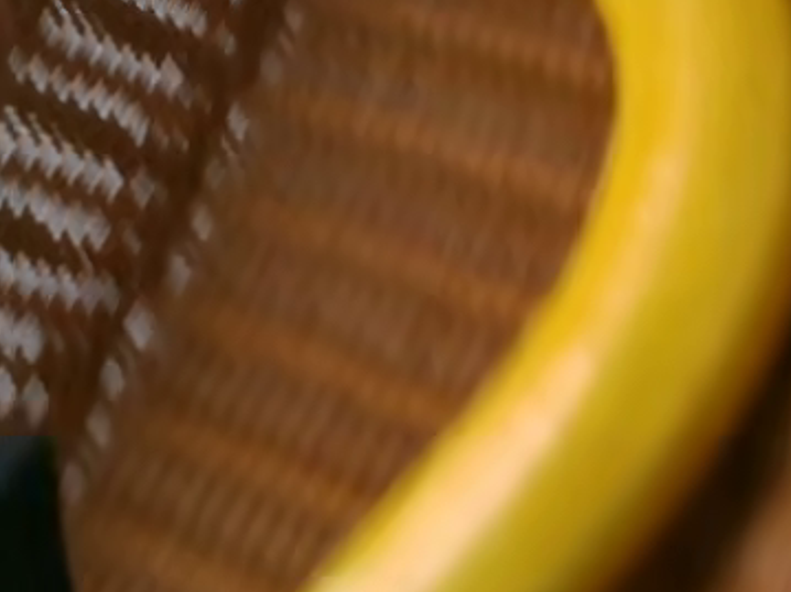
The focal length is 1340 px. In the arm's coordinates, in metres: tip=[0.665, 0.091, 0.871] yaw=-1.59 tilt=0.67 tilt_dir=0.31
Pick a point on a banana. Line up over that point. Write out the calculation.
Banana: at (591, 432)
Going straight down, the gripper lands at: (595, 450)
Error right in the image ≈ 0.000 m
Error up in the image ≈ 0.003 m
Image right, in the arm's axes = (cos(yaw), sin(yaw)) = (cos(-1.59), sin(-1.59)) = (-0.019, -1.000)
Image up, in the arm's axes = (-sin(yaw), cos(yaw)) = (1.000, -0.019)
Move = error right × image right + error up × image up = 0.000 × (-0.019, -1.000) + 0.003 × (1.000, -0.019) = (0.003, 0.000) m
Goal = tip + move = (0.665, 0.091) + (0.003, 0.000) = (0.668, 0.091) m
Length of the move = √(0.003² + 0.000²) = 0.003 m
Already lined up (within 0.02 m)? 0.003 < 0.02, so yes
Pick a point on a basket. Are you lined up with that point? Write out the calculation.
Basket: at (212, 194)
Going straight down, the gripper lands at: (595, 450)
Error right in the image ≈ -0.091 m
Error up in the image ≈ 0.056 m
Image right, in the arm's axes = (cos(yaw), sin(yaw)) = (cos(-1.59), sin(-1.59)) = (-0.019, -1.000)
Image up, in the arm's axes = (-sin(yaw), cos(yaw)) = (1.000, -0.019)
Move = error right × image right + error up × image up = -0.091 × (-0.019, -1.000) + 0.056 × (1.000, -0.019) = (0.058, 0.090) m
Goal = tip + move = (0.665, 0.091) + (0.058, 0.090) = (0.723, 0.181) m
Length of the move = √(0.058² + 0.090²) = 0.107 m
Lined up (within 0.02 m)? 0.107 ≥ 0.02, so no
